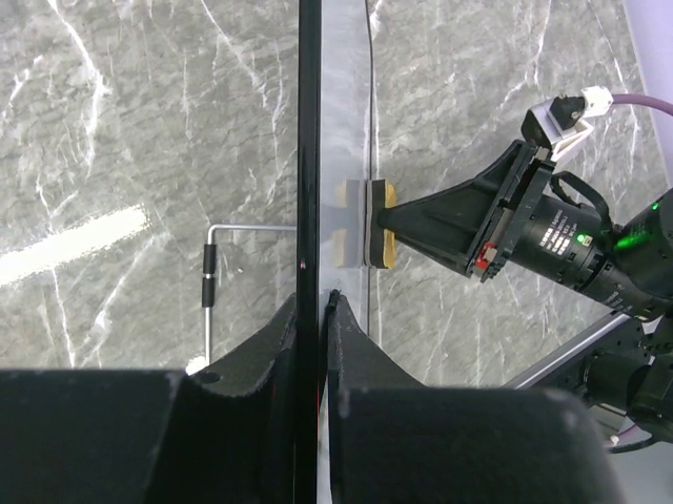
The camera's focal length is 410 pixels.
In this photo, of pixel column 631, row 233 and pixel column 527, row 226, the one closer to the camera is pixel column 631, row 233.
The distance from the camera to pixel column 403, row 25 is 42.6 cm.
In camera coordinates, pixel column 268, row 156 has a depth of 38.3 cm.
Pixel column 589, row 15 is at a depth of 51.5 cm.
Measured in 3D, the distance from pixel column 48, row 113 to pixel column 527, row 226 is 37.5 cm.
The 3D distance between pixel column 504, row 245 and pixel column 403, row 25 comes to 27.7 cm.
